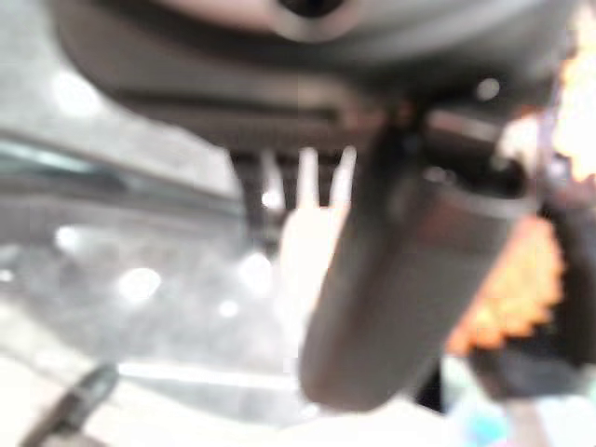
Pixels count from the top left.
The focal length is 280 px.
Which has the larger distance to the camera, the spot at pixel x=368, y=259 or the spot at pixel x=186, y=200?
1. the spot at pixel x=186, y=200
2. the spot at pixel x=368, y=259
1
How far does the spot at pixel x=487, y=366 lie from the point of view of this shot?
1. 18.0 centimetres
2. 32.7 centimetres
1
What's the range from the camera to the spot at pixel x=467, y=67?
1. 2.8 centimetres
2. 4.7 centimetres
2
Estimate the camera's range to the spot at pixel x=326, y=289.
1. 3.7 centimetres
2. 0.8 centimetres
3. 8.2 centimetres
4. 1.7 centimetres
3
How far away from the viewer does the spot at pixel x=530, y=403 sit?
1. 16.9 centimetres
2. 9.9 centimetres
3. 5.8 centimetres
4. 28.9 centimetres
1
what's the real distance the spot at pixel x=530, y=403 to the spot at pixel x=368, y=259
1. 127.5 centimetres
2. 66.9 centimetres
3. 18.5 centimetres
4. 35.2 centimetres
3
